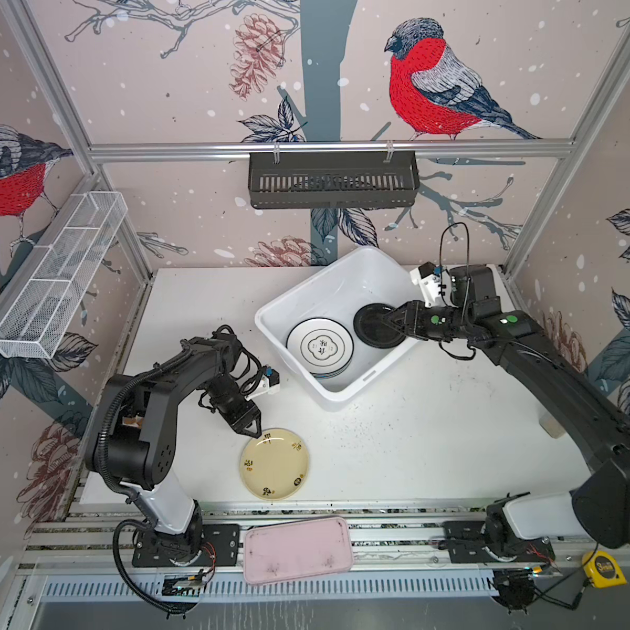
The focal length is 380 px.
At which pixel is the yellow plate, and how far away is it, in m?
(274, 465), 0.852 m
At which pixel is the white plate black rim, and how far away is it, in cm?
(323, 345), 102.5 cm
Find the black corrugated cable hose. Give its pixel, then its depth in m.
(105, 415), 0.441 m
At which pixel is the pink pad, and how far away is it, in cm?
(283, 549), 71.6 cm
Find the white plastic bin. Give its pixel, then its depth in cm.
(362, 277), 112.7 cm
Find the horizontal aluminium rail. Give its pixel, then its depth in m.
(340, 148), 0.964 m
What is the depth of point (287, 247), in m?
1.216
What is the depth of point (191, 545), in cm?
66.9
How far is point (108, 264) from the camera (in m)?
1.078
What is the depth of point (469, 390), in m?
0.971
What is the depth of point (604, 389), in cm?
87.1
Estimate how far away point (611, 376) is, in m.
0.846
